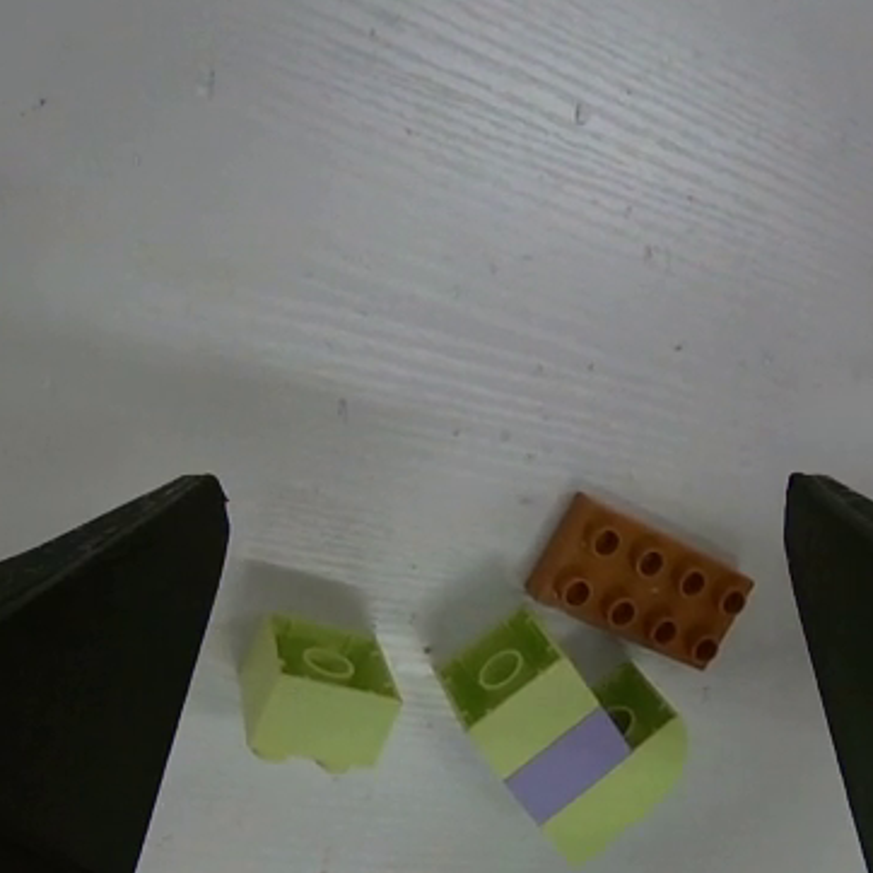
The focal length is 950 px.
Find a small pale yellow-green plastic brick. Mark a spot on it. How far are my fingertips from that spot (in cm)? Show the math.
Where the fingertips would meet: pixel (497, 495), depth ≈ 14.9 cm
Small pale yellow-green plastic brick: pixel (321, 698), depth ≈ 21.7 cm
Forward = object depth - fingertip depth = 21.7 - 14.9 = 6.8 cm
Right of the fingertips ≈ -4.3 cm
Down from the fingertips ≈ 5.4 cm
Total distance = √(forward² + right² + down²) = √(6.8² + (-4.3)² + 5.4²) = 9.7 cm
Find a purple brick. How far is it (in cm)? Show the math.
Pixel: (589, 751)
Edges: (522, 804), (616, 729)
Size in pixels = √((616 - 522)² + (804 - 729)²) = 120 px
True size ≈ 3.1 cm
Depth = focal length · true size / size in pixels = 950 · 3.1 / 120 = 24.5 cm
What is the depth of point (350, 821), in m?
0.264
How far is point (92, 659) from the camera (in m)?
0.107
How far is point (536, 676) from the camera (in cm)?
23.8
